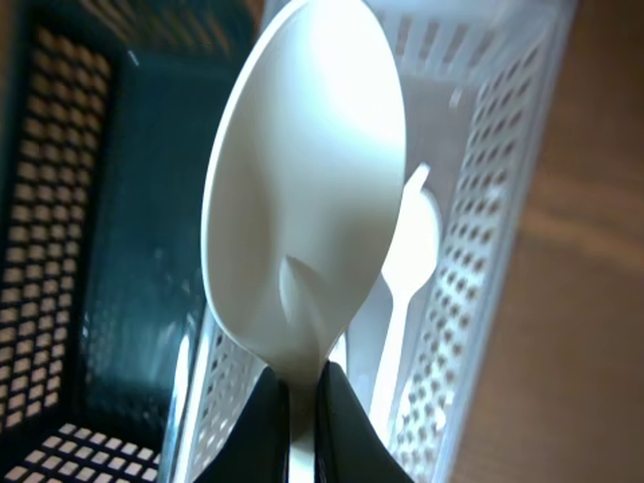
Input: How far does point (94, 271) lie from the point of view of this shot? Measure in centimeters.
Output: 30.0 cm
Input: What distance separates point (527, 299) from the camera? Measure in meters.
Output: 0.280 m
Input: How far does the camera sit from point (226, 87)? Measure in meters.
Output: 0.283 m
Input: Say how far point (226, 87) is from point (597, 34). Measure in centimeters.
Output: 22.6 cm
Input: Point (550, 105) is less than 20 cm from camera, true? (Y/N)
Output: N
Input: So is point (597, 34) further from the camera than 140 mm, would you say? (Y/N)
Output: Y
